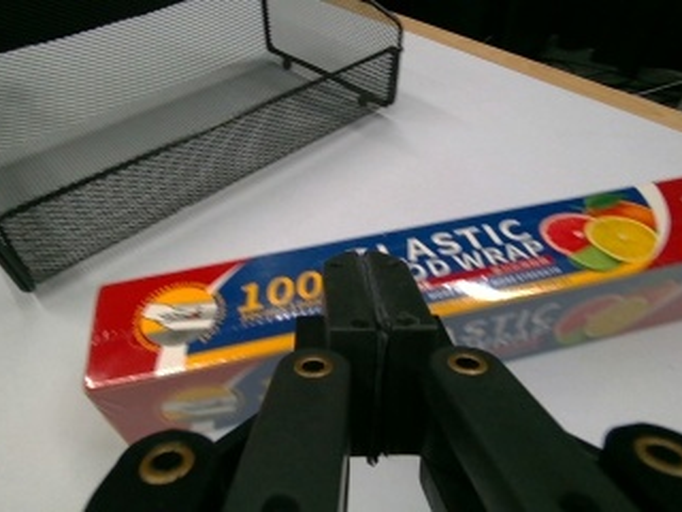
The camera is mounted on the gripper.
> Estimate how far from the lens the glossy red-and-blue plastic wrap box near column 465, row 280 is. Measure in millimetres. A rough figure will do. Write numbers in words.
two hundred two millimetres
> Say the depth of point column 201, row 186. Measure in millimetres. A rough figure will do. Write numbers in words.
three hundred four millimetres
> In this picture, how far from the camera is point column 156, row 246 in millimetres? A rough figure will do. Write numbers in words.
two hundred ninety millimetres
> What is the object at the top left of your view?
a black wire mesh tray
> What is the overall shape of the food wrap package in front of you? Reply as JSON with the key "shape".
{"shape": "long rectangular box"}
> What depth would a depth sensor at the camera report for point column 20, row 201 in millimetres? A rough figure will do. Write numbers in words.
three hundred nineteen millimetres
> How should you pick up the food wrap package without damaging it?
Grip it gently across its narrow width near the middle, so it stays balanced and the cardboard isn't crushed.
